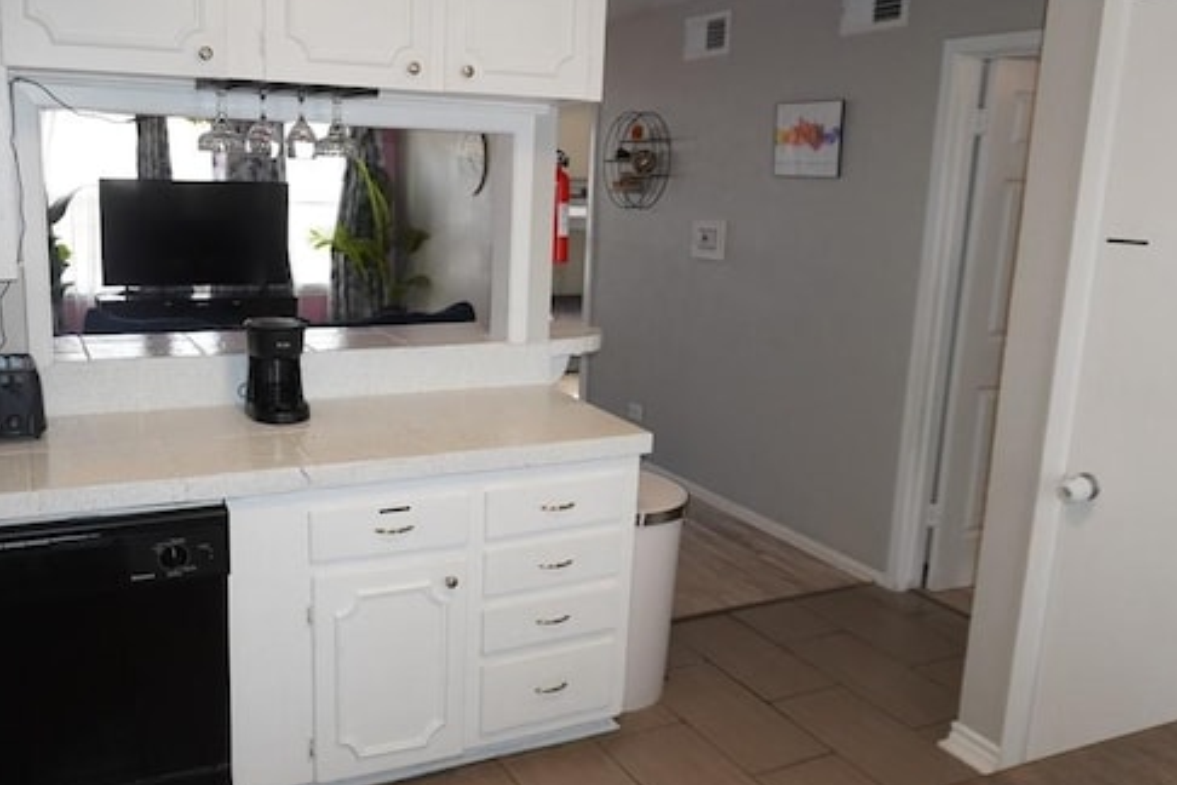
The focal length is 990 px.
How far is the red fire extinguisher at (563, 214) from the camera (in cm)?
328.3
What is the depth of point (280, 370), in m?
2.566
